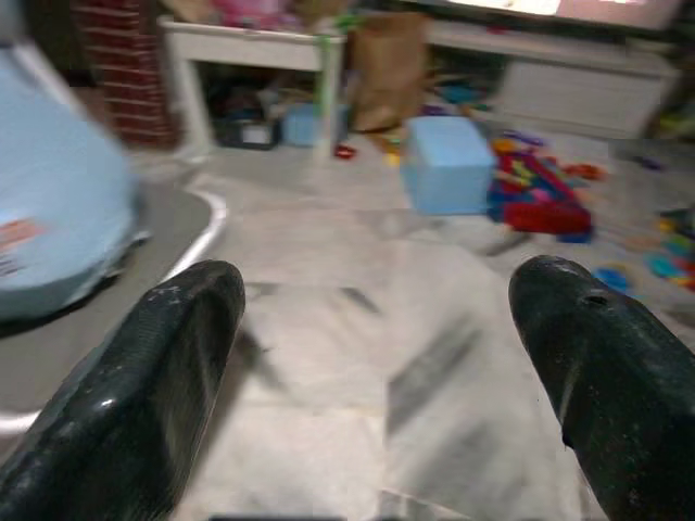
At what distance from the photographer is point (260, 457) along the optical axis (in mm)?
807

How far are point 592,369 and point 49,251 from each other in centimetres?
56.1

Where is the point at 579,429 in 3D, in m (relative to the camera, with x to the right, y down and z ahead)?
(0.039, 0.029, 0.075)

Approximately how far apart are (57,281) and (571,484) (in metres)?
0.919

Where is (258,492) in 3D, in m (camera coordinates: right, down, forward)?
(-0.163, 0.408, 0.768)

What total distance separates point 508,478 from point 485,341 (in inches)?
11.65

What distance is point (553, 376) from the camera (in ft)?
0.271

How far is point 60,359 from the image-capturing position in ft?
1.565

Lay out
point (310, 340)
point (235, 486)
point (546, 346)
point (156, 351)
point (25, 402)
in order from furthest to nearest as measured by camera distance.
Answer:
1. point (310, 340)
2. point (235, 486)
3. point (25, 402)
4. point (546, 346)
5. point (156, 351)

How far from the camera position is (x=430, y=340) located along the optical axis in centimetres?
100.9

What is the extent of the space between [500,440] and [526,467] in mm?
65

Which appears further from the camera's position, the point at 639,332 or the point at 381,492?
the point at 381,492

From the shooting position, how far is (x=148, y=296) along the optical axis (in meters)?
0.074

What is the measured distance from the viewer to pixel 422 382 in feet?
3.070

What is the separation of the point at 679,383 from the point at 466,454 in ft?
2.907

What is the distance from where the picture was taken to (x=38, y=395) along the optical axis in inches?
17.58

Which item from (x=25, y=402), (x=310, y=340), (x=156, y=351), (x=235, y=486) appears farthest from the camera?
(x=310, y=340)

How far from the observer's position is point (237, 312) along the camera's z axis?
0.327 feet

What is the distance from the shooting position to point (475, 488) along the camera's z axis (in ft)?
2.659

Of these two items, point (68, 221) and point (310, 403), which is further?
point (310, 403)

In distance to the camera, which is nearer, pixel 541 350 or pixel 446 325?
pixel 541 350

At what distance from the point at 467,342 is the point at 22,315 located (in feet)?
2.743

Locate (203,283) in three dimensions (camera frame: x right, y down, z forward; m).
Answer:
(-0.027, 0.004, 0.080)
